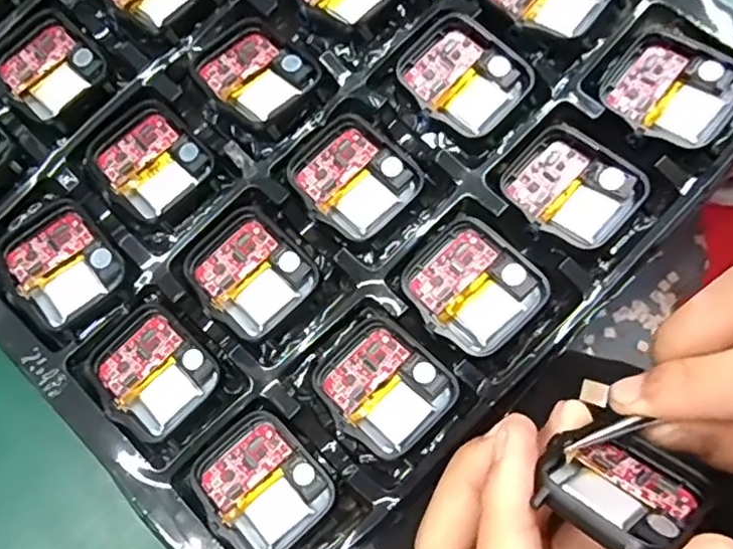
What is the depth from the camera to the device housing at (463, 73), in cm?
21.9
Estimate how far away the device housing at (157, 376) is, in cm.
21.2
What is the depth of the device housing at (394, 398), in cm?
20.5
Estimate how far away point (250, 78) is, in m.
0.222
